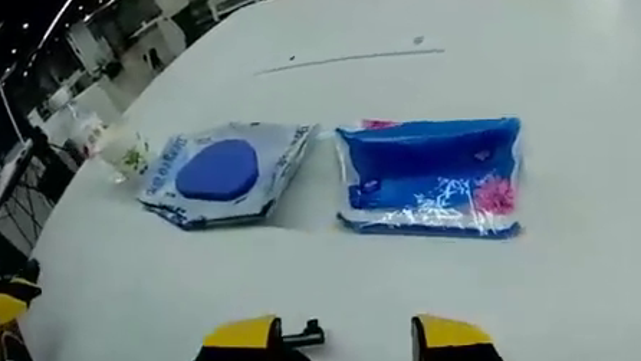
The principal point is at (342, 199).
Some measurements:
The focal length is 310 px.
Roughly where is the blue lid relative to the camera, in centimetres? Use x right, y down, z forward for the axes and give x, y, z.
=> (-12.0, -1.6, 28.0)
